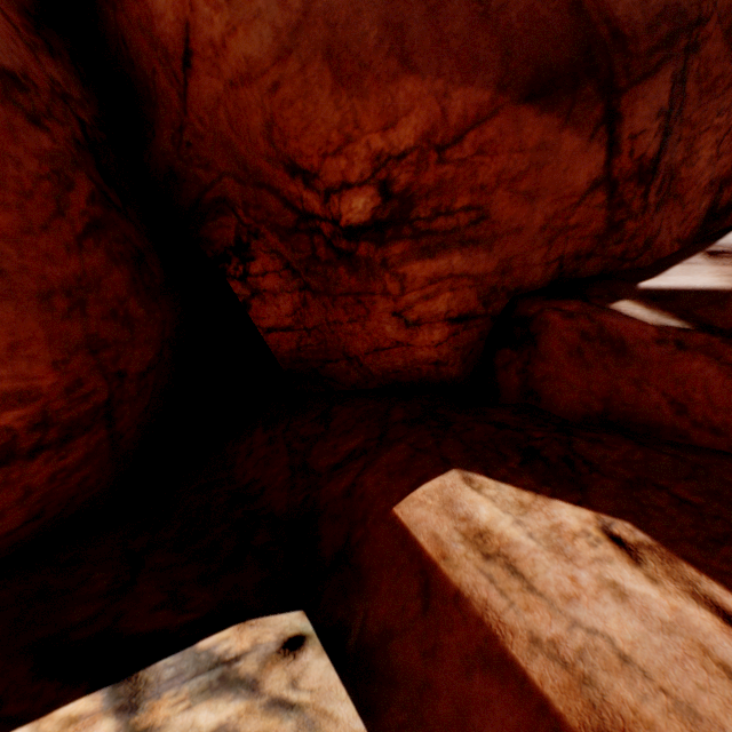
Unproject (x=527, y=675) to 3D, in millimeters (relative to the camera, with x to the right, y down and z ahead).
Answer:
(1288, 2462, 2912)

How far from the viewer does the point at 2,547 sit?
403 centimetres

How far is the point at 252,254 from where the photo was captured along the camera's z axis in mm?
6234

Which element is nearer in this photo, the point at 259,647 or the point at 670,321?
the point at 259,647

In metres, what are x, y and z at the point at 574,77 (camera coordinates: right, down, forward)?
(2.52, -3.48, 4.41)

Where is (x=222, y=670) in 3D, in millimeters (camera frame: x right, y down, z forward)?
(-1213, 2575, 3092)

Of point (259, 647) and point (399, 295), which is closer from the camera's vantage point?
point (259, 647)

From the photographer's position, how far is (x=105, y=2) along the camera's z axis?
5.00 metres

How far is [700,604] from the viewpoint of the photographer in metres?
3.07

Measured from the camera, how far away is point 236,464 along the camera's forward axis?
628 cm

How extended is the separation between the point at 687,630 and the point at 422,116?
18.6ft

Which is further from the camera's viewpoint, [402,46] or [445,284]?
[445,284]

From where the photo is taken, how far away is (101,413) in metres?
4.61

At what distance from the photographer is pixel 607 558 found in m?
3.47

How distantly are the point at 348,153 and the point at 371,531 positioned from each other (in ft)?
15.1

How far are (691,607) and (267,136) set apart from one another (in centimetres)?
669

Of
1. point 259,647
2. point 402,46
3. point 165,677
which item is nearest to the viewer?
point 165,677

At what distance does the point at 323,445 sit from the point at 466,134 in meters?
4.75

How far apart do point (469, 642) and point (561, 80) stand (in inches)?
242

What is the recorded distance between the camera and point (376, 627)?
12.0 ft

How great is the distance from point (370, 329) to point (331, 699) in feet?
15.8

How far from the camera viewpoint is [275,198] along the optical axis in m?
5.56

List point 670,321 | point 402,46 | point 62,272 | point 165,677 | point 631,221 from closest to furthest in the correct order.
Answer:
point 165,677
point 62,272
point 402,46
point 670,321
point 631,221
